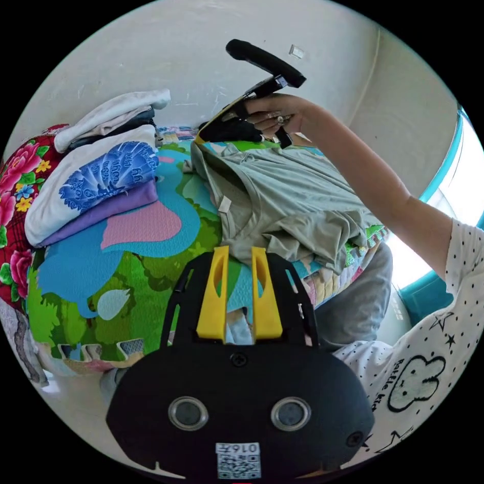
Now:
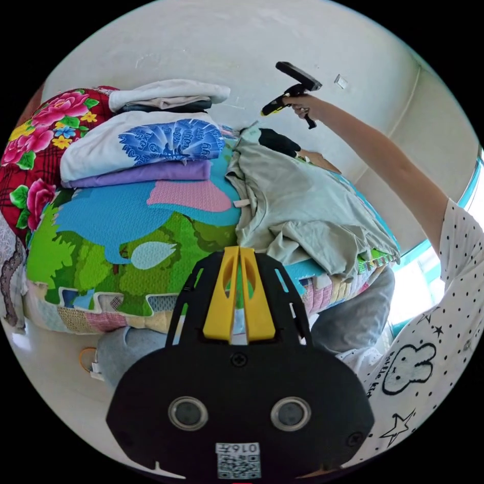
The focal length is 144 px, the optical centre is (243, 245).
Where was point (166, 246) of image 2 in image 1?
[121, 293]
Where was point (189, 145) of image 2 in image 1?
[119, 178]
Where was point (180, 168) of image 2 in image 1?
[123, 199]
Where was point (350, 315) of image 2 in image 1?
[348, 303]
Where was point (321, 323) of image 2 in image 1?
[319, 315]
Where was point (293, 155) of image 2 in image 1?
[259, 140]
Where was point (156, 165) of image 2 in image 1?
[99, 206]
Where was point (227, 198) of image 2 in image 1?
[177, 219]
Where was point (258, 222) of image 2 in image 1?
moved
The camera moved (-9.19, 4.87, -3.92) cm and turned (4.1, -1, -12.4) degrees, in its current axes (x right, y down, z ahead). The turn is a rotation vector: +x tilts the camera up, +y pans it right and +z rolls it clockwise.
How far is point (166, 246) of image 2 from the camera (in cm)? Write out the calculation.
Match in image 1: (121, 293)
Lens distortion: too large to triangulate
Estimated depth ≈ 23.4 cm
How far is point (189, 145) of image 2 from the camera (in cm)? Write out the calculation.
Match in image 1: (119, 178)
Lens distortion: too large to triangulate
Estimated depth ≈ 25.7 cm
